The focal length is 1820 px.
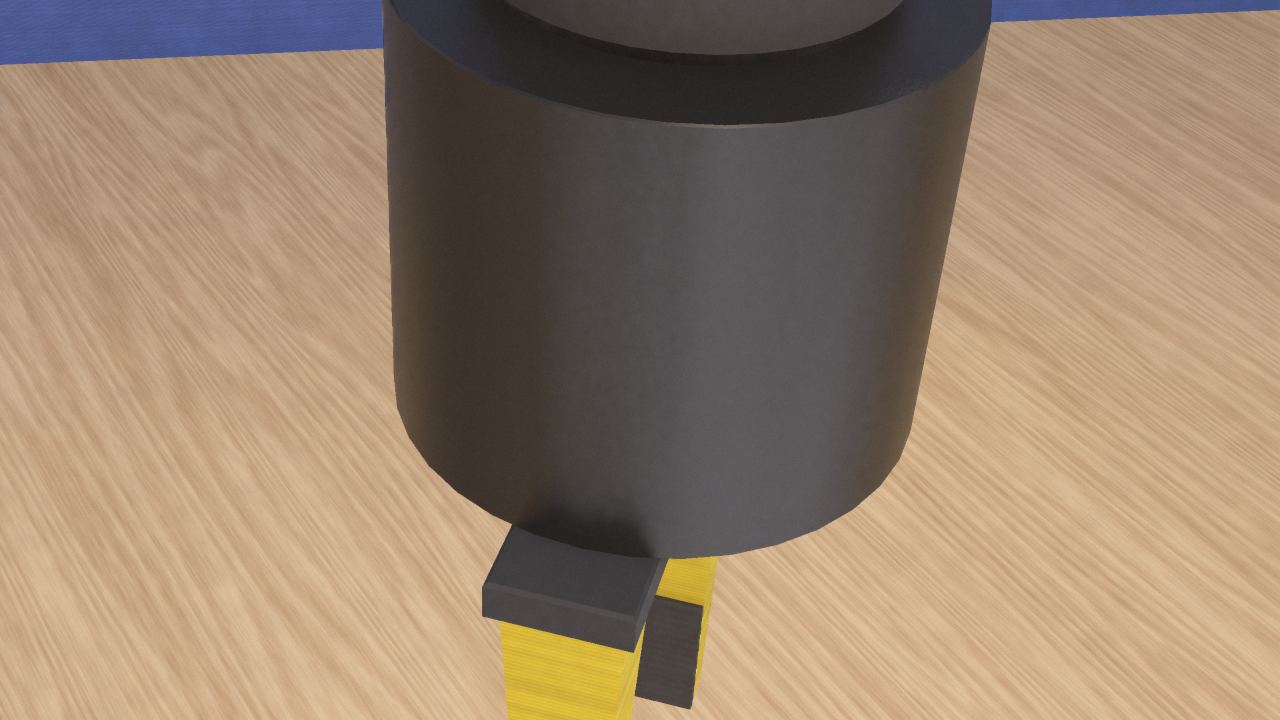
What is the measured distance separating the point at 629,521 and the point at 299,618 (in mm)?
1501

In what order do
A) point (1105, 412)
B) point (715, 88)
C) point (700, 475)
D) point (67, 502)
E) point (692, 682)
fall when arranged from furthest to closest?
point (1105, 412), point (67, 502), point (692, 682), point (700, 475), point (715, 88)

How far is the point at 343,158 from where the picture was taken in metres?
2.308

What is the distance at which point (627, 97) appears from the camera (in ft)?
0.606

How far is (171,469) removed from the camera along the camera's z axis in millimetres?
1821

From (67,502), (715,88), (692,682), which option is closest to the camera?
(715,88)

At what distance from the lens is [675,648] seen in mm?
316

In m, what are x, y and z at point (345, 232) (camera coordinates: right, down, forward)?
(-0.352, -0.152, 2.174)

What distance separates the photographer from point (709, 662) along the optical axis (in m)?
1.649

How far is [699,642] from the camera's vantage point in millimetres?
316

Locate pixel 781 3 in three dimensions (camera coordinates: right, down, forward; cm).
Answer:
(1.4, -3.6, 18.5)

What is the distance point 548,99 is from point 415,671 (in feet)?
4.866

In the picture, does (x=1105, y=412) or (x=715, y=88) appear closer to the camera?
(x=715, y=88)

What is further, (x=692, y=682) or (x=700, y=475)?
(x=692, y=682)

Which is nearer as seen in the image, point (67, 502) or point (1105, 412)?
point (67, 502)

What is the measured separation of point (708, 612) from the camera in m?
0.319

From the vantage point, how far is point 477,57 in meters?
0.189

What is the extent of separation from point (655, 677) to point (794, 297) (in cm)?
14.0

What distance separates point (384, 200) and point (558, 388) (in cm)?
206.2

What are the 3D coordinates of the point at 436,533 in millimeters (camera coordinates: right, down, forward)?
(-197, 168, 1766)

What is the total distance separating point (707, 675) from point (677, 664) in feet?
4.396

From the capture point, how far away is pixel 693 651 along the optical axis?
315 millimetres

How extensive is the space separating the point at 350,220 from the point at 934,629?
90.2 cm
